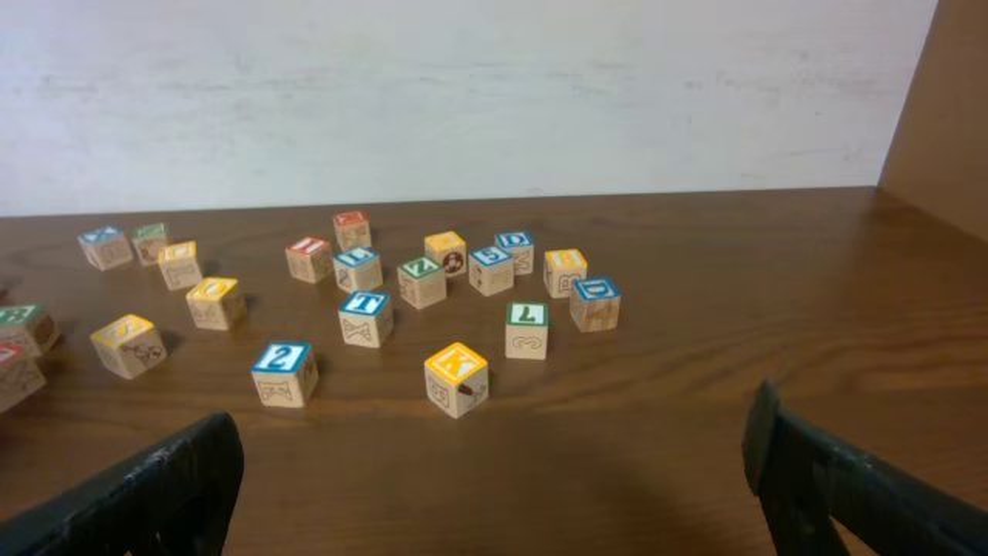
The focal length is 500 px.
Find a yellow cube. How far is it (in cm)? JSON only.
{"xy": [218, 306], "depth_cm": 38.6}
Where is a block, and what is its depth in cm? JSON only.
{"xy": [457, 386], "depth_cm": 30.4}
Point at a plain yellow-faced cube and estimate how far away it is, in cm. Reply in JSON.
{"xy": [128, 345], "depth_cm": 34.2}
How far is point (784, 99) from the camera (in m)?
0.588
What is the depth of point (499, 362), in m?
0.364
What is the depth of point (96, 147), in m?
0.559
